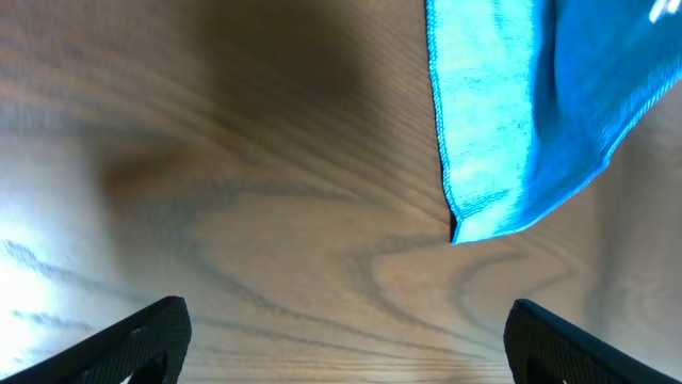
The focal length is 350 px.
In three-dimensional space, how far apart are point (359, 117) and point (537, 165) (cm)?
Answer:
About 18.2 centimetres
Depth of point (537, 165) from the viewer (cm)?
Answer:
About 29.3 centimetres
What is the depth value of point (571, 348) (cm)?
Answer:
About 6.8 centimetres
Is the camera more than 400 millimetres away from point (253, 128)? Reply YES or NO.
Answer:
NO
